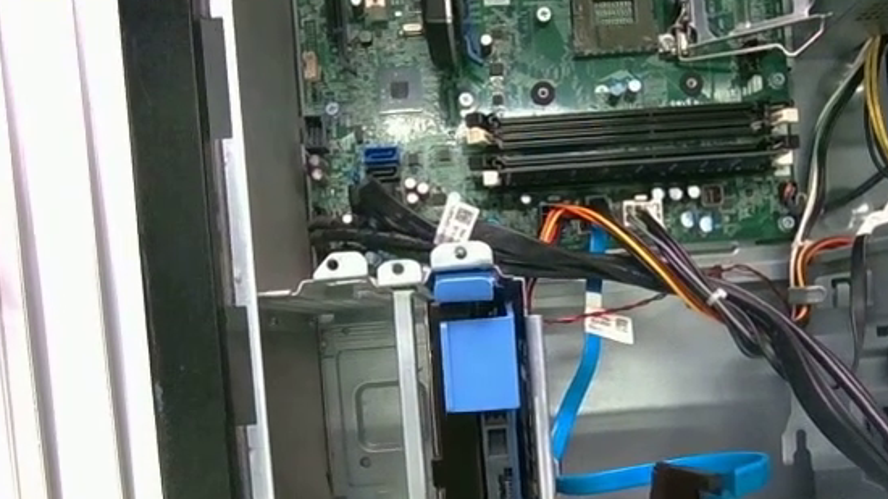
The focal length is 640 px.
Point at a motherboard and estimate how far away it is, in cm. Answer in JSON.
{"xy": [515, 79], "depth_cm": 32.0}
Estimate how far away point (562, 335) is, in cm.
34.3
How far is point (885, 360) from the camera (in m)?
0.333
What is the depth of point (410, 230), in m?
0.261
